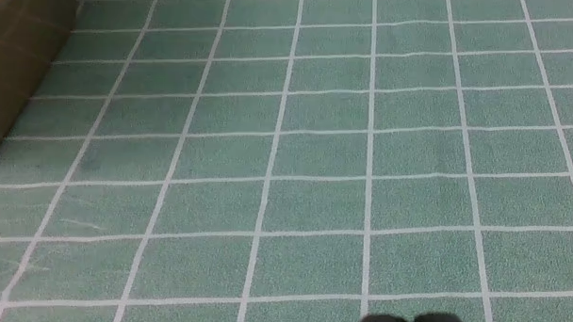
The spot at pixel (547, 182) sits 36.2 centimetres from the camera.
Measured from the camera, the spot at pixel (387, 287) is 32.2 centimetres away.
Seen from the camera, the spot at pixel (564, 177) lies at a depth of 36.3 centimetres.
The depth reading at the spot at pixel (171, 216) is 37.4 centimetres.
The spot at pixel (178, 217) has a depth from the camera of 37.3 centimetres.
